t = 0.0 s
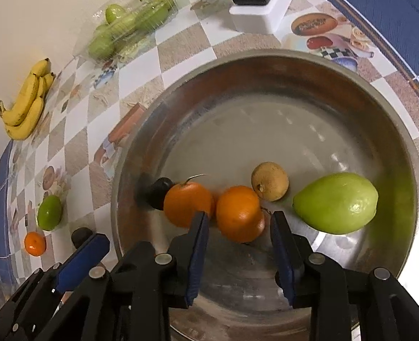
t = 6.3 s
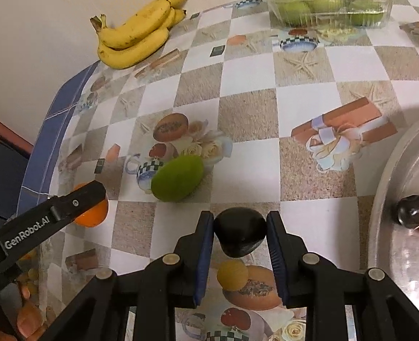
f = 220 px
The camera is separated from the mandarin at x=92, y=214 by 168 millimetres.
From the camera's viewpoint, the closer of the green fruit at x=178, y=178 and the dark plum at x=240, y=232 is the dark plum.
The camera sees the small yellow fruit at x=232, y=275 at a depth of 154 millimetres.
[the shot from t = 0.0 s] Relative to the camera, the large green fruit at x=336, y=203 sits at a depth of 107 millimetres.
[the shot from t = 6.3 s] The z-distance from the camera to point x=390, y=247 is 120 millimetres.
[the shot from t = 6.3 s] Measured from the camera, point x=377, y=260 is 102 millimetres away.
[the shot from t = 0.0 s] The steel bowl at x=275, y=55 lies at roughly 147 millimetres from the camera.
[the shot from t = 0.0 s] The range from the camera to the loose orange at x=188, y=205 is 151 millimetres.
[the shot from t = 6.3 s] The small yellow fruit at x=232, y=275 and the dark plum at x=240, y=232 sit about 68 millimetres from each other.
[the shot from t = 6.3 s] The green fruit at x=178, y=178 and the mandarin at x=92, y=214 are 83 millimetres apart.
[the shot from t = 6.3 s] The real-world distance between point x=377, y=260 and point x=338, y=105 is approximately 145 millimetres.
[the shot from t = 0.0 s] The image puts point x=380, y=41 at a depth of 139 millimetres.
